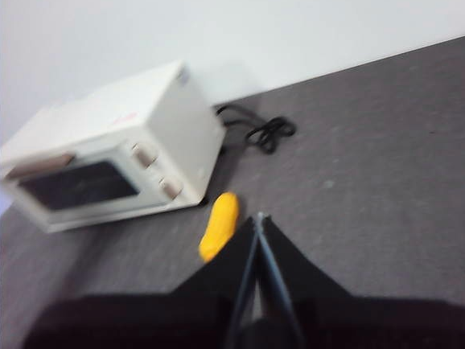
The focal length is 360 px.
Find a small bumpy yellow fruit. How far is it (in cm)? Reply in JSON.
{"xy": [219, 225], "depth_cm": 54.1}
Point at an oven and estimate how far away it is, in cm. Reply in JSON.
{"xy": [111, 145], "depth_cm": 54.1}
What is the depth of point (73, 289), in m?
0.611
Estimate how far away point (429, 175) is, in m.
0.505
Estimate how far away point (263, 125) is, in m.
0.695
